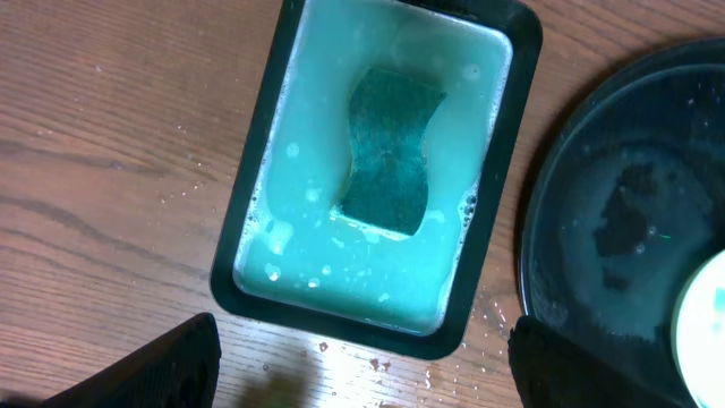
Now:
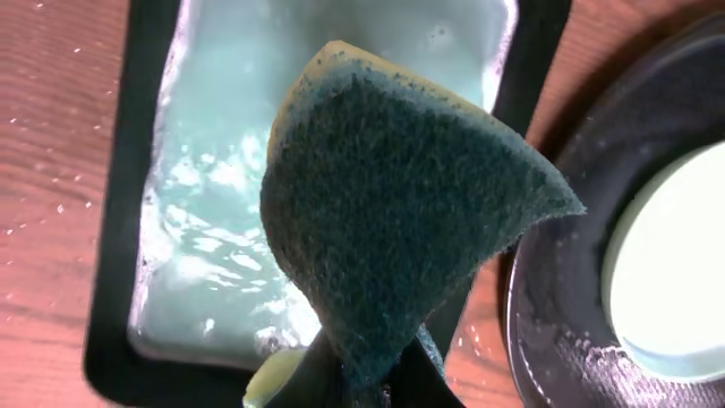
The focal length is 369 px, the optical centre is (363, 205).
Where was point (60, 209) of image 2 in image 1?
[197, 185]
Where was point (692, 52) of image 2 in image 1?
[647, 81]
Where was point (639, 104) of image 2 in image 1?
[612, 119]
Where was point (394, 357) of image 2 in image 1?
on the gripper
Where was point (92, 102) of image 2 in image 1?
[227, 115]
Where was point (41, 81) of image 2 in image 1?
[201, 102]
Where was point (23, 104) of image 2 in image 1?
[187, 116]
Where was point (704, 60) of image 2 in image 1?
[658, 87]
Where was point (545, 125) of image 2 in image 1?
[539, 134]
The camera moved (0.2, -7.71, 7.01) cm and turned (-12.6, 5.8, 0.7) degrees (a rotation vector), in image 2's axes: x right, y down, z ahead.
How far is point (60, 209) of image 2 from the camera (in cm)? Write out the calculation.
Same point in image 1: (197, 185)
Lens distortion: small
With the camera's turn undone = (197, 185) rotated by (12.6, -5.8, -0.7) degrees = (141, 100)
Disparity in y = 100 - 209 = -109 px
Pixels from centre = 100 - 205 = -105 px
Depth = (focal length · move down - pixels from centre · move ahead) / disparity = (369 · (-7.71) - (-105) · 7.01) / (-109) = (-2844.99 - (-736.05)) / (-109) = -2108.94 / (-109) = 19.3 cm
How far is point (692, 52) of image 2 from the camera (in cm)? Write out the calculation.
Same point in image 1: (647, 81)
Lens distortion: small
With the camera's turn undone = (647, 81) rotated by (12.6, -5.8, -0.7) degrees = (615, -8)
Disparity in x = 615 - 692 = -77 px
Pixels from centre = 615 - 363 = 252 px
Depth = (focal length · move right - pixels from centre · move ahead) / disparity = (369 · 0.2 - 252 · 7.01) / (-77) = (73.8 - 1766.52) / (-77) = -1692.72 / (-77) = 22.0 cm
